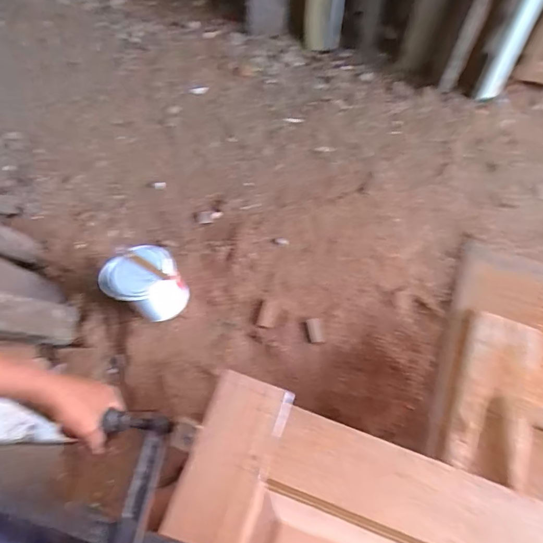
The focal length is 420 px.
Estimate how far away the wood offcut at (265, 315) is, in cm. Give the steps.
Edges: (272, 300), (263, 328)
Physical span ~ 9.8 cm
Span in the image = sqrt((272 - 263)**2 + (328 - 300)**2) = 29 px
Depth = focal length * physical span / span in the image = 420 * 9.8 / 29 = 141.9 cm
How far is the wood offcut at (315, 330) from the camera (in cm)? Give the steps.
Edges: (311, 318), (317, 343)
Physical span ~ 8.6 cm
Span in the image = sqrt((317 - 311)**2 + (343 - 318)**2) = 26 px
Depth = focal length * physical span / span in the image = 420 * 8.6 / 26 = 138.9 cm
